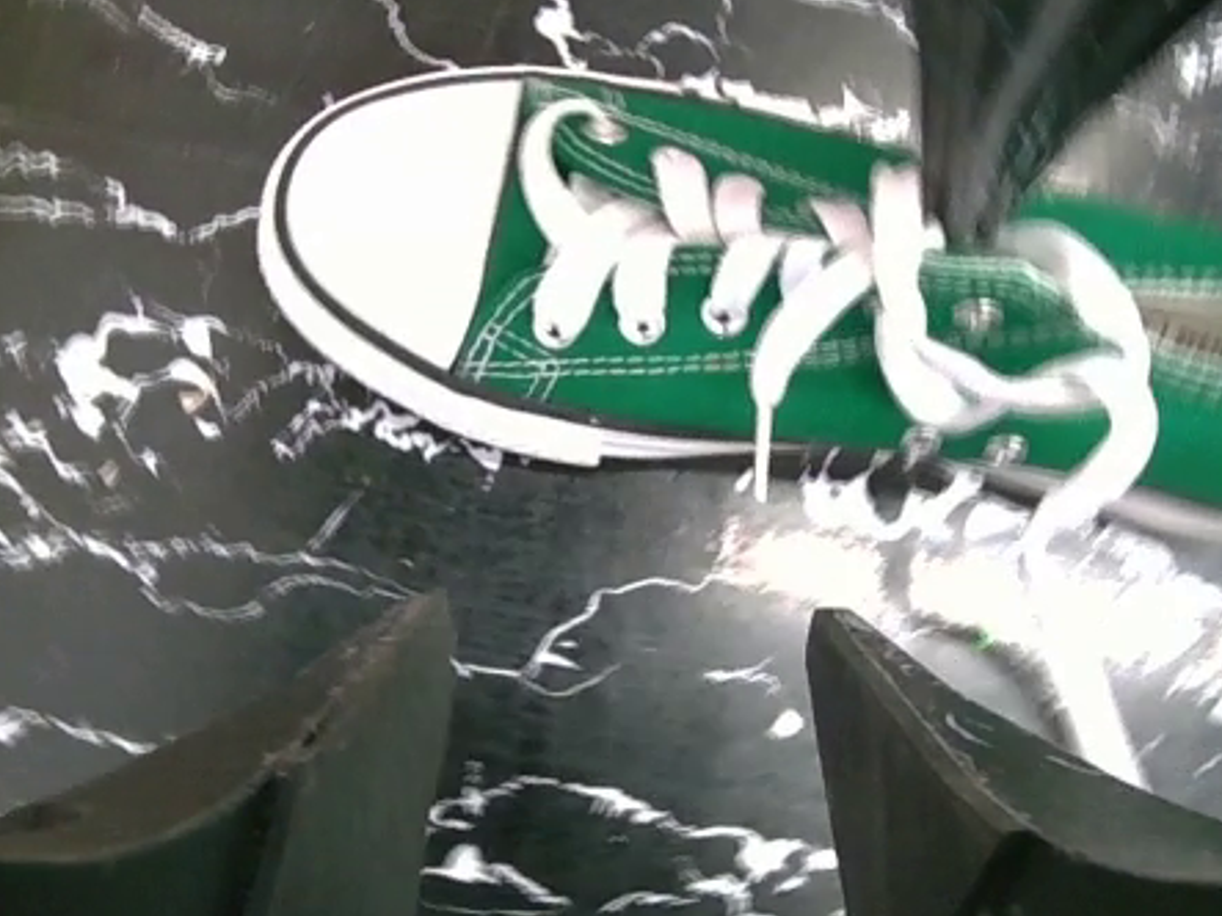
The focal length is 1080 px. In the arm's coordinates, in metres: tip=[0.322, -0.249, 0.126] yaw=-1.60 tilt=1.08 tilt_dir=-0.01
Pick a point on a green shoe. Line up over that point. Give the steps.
Green shoe: pixel (586, 271)
Spot straight below the gripper: (655, 674)
Gap right in the image ≈ -0.013 m
Gap up in the image ≈ 0.078 m
Image right, in the arm's axes = (cos(yaw), sin(yaw)) = (cos(-1.60), sin(-1.60)) = (-0.029, -1.000)
Image up, in the arm's axes = (-sin(yaw), cos(yaw)) = (1.000, -0.029)
Move = gap right * image right + gap up * image up = -0.013 * (-0.029, -1.000) + 0.078 * (1.000, -0.029) = (0.078, 0.011) m
Goal = tip + move = (0.322, -0.249) + (0.078, 0.011) = (0.400, -0.238) m
Length of the move = sqrt(0.078^2 + 0.011^2) = 0.079 m
Lined up before the move (within 0.02 m)? 0.079 >= 0.02, so no
